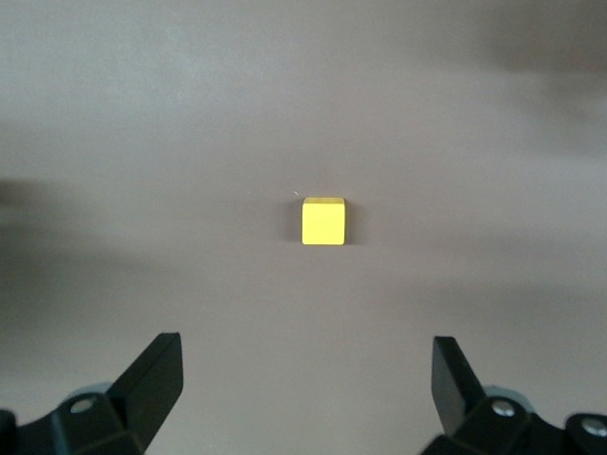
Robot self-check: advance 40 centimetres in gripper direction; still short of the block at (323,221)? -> No.
